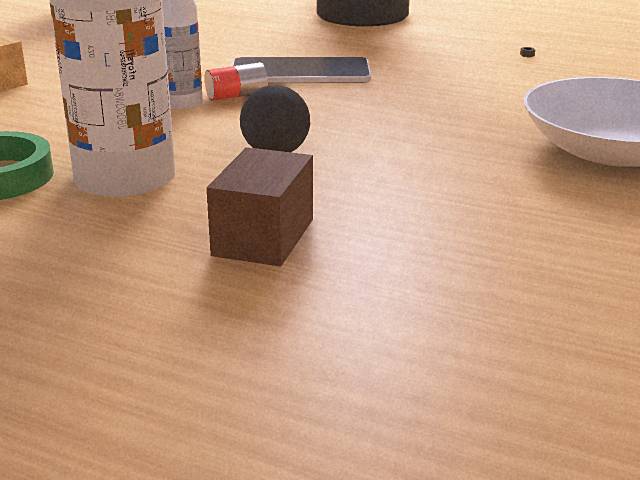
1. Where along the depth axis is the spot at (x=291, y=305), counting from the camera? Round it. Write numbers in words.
Twenty-four inches
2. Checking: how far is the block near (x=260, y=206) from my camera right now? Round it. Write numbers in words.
Twenty-five inches
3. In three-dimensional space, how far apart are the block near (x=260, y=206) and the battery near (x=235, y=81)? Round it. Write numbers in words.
Fourteen inches
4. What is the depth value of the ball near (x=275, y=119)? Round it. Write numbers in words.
Thirty-two inches
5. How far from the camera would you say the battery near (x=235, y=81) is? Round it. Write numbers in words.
Thirty-eight inches
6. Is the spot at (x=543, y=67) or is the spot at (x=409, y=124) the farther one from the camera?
The spot at (x=543, y=67)
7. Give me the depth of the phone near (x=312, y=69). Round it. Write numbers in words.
Forty-one inches
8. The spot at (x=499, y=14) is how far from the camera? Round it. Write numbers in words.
Fifty-two inches
